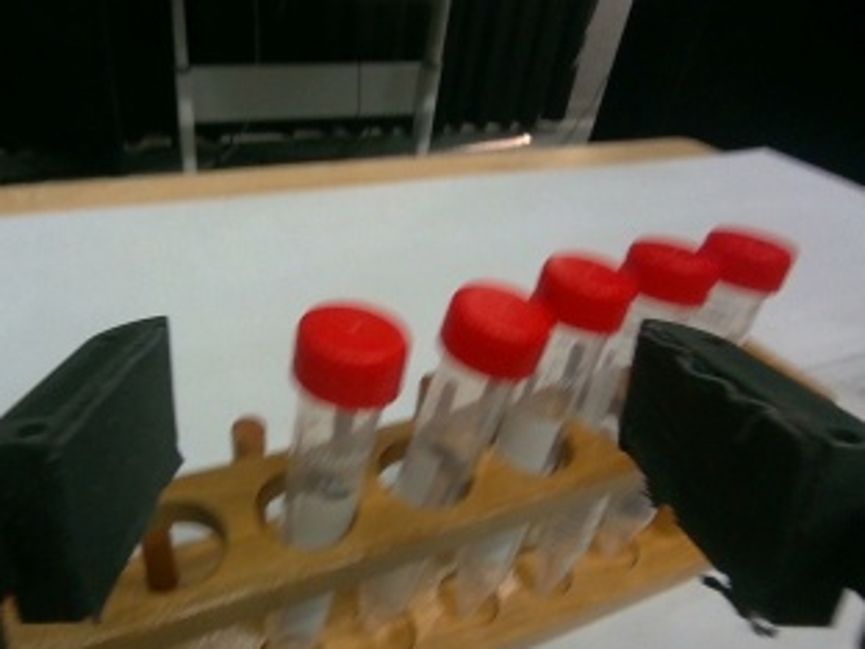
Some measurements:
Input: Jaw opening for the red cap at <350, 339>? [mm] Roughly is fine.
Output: 19 mm
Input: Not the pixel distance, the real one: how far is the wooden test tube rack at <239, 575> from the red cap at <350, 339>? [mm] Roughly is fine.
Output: 54 mm
